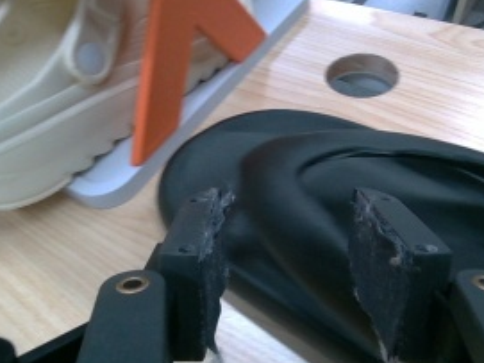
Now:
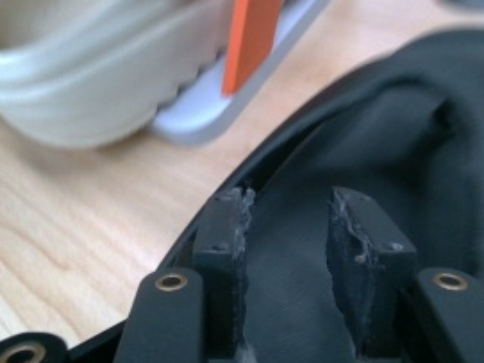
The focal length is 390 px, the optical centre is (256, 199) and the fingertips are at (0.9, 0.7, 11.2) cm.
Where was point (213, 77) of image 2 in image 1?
[125, 149]
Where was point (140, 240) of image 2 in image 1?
[45, 294]
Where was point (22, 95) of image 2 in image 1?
out of view
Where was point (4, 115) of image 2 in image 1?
out of view
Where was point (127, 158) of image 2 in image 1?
[45, 218]
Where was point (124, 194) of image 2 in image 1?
[38, 251]
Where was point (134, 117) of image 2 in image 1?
[52, 182]
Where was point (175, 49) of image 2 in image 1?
[88, 126]
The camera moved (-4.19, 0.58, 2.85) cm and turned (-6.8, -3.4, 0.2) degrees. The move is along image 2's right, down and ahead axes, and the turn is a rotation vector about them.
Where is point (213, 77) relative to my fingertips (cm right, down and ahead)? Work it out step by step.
Same point in image 1: (125, 149)
Lens distortion: small
Without the rotation = (125, 149) rotated by (6.8, 3.4, -0.2) degrees = (147, 103)
Parallax in x = 147 − 213 = -66 px
Pixels from centre = 147 − 256 = -109 px
Depth = (focal length × move right − pixels from centre × move ahead) ÷ parallax = (390 × (-4.19) − (-109) × 2.85) ÷ (-66) = (-1634.1 − (-310.65)) ÷ (-66) = -1323.45 ÷ (-66) = 20.1 cm
Right of the camera = (x − centre x) × depth ÷ focal length = (213 − 256) × 20.1 ÷ 390 = -2.2 cm
Down from the camera = (y − centre y) × depth ÷ focal length = (77 − 199) × 20.1 ÷ 390 = -6.3 cm
Offset = (right, down, depth) − fingertips = (-2.2, -6.3, 20.1) − (0.9, 0.7, 11.2) = (-3.1, -7.0, 8.9) cm
If I closed now, would that point be between the fingertips? no
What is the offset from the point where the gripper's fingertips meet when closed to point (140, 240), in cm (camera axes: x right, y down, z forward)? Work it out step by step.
Same point in image 1: (45, 294)
Lens distortion: small
Without the rotation = (45, 294) rotated by (6.8, 3.4, -0.2) degrees = (78, 245)
Parallax in x = 78 − 140 = -62 px
Pixels from centre = 78 − 256 = -178 px
Depth = (focal length × move right − pixels from centre × move ahead) ÷ parallax = (390 × (-4.19) − (-178) × 2.85) ÷ (-62) = (-1634.1 − (-507.3)) ÷ (-62) = -1126.8 ÷ (-62) = 18.2 cm
Right of the camera = (x − centre x) × depth ÷ focal length = (140 − 256) × 18.2 ÷ 390 = -5.4 cm
Down from the camera = (y − centre y) × depth ÷ focal length = (240 − 199) × 18.2 ÷ 390 = 1.9 cm
Offset = (right, down, depth) − fingertips = (-5.4, 1.9, 18.2) − (0.9, 0.7, 11.2) = (-6.3, 1.2, 7.0) cm
If I closed now, would that point be between the fingertips? no
